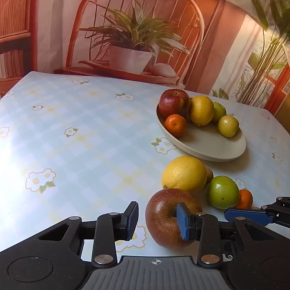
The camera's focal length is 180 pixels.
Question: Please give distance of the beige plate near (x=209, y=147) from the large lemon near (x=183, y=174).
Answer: 147 mm

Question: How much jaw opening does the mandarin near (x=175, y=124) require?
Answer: 40 mm

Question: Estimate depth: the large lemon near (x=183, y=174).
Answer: 213 mm

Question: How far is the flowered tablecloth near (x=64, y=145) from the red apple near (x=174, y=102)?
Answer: 203 mm

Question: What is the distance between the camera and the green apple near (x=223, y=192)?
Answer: 224 mm

